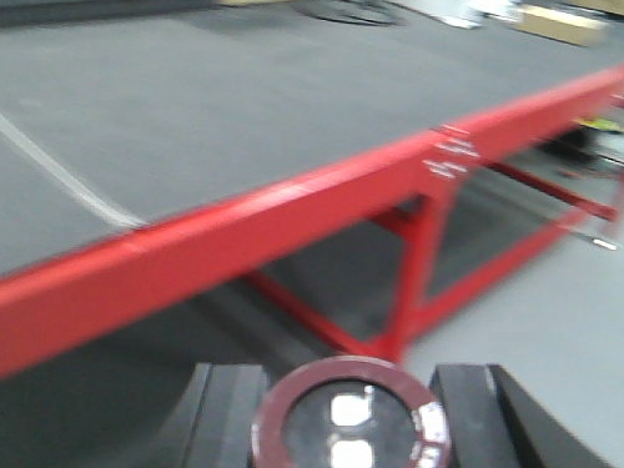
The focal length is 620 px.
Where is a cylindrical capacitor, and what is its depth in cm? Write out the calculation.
Location: (352, 442)
Endpoints: (253, 458), (447, 458)
Apparent size = 447 - 253 = 194 px
Real size ≈ 2.9 cm
Distance = focal length × real size / apparent size = 620 × 2.9 / 194 = 9.3 cm
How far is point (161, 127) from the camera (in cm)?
94.9
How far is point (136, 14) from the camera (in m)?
1.475
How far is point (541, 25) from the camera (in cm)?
171.5
